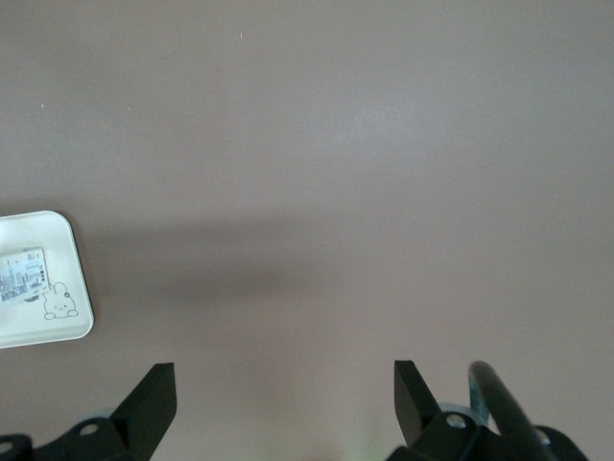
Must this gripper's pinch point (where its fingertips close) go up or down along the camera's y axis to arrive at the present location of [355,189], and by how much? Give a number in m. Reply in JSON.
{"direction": "up", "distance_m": 0.126}

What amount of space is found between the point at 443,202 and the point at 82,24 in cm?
60.7

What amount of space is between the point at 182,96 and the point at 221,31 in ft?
0.36

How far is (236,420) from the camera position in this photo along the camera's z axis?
0.66 m

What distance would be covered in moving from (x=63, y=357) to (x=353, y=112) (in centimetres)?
64.4

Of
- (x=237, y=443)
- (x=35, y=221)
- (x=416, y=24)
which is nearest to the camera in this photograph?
(x=416, y=24)

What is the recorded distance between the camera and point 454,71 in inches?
21.38

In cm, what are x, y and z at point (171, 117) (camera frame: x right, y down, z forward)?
(-21.2, -17.5, 56.6)

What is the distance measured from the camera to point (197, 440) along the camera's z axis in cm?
66.8

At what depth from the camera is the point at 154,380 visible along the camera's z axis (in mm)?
132

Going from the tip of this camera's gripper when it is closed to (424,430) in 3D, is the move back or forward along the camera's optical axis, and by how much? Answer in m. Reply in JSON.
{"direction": "back", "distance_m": 0.058}

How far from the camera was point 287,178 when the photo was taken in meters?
0.58

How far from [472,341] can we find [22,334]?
76.5 cm

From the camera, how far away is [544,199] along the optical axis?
0.57 meters

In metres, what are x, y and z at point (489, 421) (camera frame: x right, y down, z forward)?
(0.069, 0.073, 0.141)

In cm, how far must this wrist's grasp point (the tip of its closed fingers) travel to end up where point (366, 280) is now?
45.4

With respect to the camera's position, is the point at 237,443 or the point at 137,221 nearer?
the point at 137,221

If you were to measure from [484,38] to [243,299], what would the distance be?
541 mm

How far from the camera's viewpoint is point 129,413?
0.373ft

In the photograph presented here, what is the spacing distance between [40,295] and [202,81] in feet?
1.46

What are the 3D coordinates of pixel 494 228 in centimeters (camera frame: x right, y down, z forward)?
(29.2, -0.6, 58.4)

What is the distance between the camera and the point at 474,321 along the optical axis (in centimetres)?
61.2

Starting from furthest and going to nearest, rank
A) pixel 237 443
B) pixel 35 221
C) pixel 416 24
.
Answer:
pixel 237 443 > pixel 35 221 > pixel 416 24

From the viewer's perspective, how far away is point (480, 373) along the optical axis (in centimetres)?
15.0

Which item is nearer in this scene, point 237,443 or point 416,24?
point 416,24

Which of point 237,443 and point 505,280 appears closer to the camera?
point 505,280

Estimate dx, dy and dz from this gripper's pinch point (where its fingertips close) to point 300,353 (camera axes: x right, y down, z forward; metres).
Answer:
(-0.004, 0.148, 0.468)
